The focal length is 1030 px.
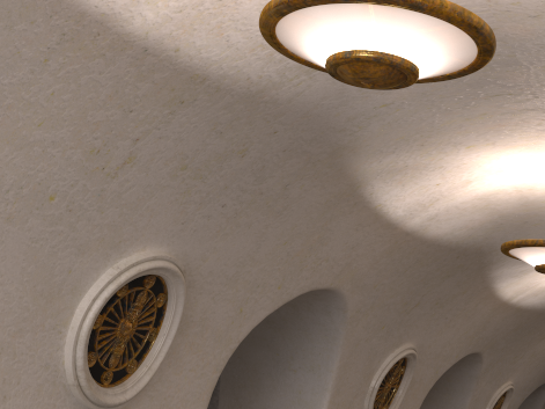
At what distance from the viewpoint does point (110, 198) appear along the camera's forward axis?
21.5 feet

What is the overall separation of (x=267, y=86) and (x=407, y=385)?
7.44 metres

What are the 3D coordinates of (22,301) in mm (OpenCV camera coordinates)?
(-1546, 603, 6353)

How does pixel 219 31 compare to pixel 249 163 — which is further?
pixel 249 163

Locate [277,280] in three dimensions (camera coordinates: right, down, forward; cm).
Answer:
(4, 67, 893)

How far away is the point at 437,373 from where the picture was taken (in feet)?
46.6

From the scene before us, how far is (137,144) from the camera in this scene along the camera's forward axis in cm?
635

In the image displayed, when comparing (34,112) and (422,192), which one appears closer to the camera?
(34,112)

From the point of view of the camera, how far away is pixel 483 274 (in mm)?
12215

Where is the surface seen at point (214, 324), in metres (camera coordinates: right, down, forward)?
(-0.48, 1.00, 8.45)

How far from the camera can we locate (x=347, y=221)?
8.97m

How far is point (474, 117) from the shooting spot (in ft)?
25.1

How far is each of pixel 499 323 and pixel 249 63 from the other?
9.50 metres

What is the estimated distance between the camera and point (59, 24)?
17.1 feet

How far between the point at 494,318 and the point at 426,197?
5580mm

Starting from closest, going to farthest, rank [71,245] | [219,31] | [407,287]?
[219,31]
[71,245]
[407,287]

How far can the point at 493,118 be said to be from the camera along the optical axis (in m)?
7.67

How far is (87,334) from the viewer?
685 centimetres

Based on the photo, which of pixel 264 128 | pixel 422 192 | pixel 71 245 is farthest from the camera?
pixel 422 192

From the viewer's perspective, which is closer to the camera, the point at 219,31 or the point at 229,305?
the point at 219,31

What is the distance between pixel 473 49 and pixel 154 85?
7.42ft

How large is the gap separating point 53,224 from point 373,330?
579 cm

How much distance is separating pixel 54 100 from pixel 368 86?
200 centimetres
